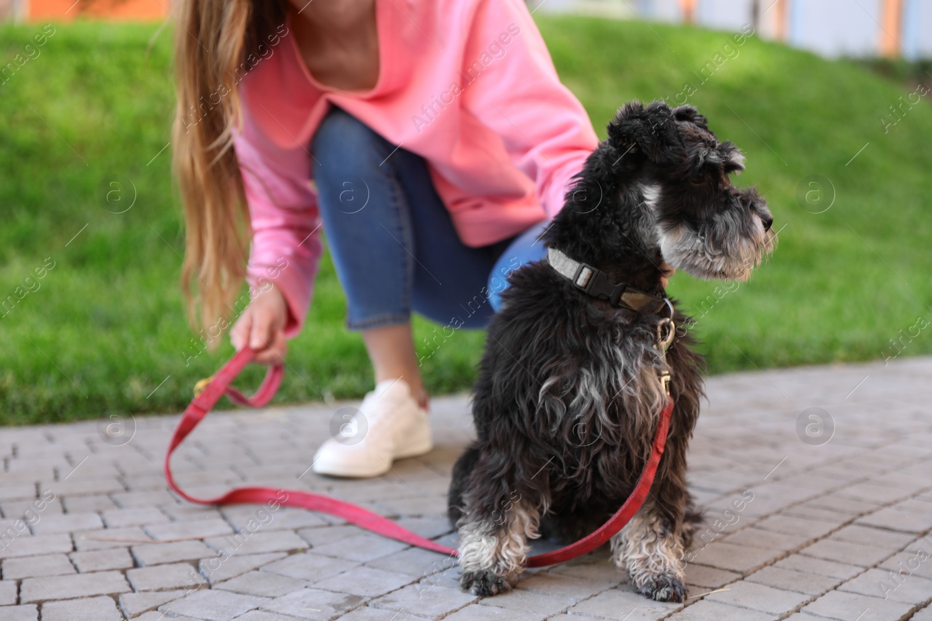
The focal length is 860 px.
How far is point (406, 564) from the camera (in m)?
2.604
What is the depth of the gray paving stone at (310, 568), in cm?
257.4
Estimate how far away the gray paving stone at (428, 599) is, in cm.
231.1
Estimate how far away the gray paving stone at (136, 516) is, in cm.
299.2
